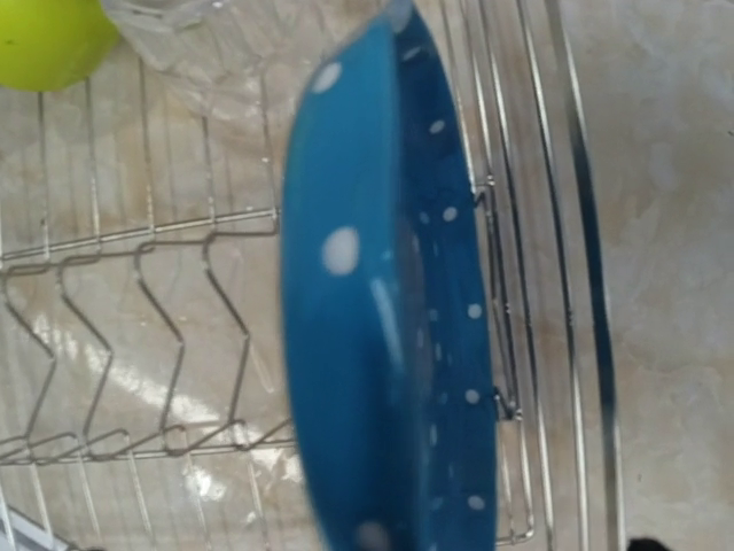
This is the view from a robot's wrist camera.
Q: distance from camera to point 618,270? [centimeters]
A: Roughly 28.4 cm.
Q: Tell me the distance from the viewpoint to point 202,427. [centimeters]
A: Roughly 29.7 cm.
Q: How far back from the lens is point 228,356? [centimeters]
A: Roughly 29.6 cm.
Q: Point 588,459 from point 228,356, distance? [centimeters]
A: Roughly 19.4 cm.
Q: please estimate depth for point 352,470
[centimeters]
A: Roughly 9.4 cm.
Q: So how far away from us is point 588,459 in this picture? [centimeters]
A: Roughly 28.5 cm.
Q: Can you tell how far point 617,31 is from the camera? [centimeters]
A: Roughly 28.1 cm.
